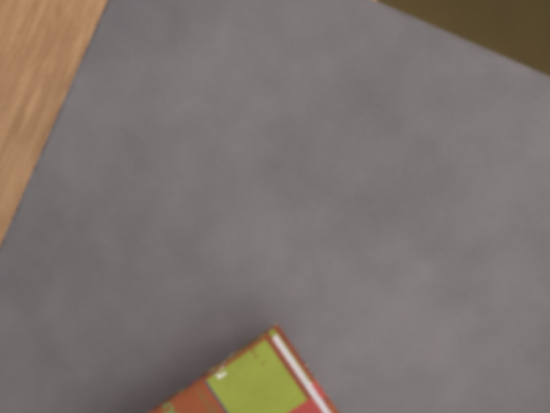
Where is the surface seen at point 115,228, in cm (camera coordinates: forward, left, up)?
(20.0, 5.2, -0.8)

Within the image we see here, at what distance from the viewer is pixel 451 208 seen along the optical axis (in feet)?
0.610

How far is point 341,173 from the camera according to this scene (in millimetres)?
191

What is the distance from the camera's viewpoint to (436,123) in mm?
188

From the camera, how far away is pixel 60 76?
115.3 cm

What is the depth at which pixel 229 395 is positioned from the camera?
0.566 ft

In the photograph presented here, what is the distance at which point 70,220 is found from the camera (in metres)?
0.202

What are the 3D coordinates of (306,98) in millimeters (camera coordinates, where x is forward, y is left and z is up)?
(193, -10, 33)

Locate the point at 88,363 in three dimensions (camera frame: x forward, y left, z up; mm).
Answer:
(199, 62, -52)

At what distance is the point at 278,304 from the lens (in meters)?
0.192

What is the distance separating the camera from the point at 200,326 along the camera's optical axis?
0.639 feet

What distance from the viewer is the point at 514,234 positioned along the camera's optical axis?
0.601ft

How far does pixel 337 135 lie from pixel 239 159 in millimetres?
32
